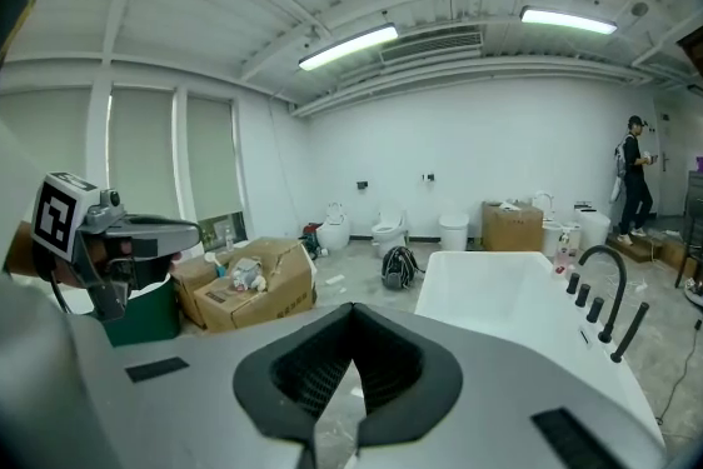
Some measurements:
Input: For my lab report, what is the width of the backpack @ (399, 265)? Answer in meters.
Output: Roughly 0.41 m
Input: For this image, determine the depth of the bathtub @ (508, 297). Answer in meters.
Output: Roughly 1.00 m
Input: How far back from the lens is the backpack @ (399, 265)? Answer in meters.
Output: Roughly 1.82 m
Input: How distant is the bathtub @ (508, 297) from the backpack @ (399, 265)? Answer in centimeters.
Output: Roughly 101 cm
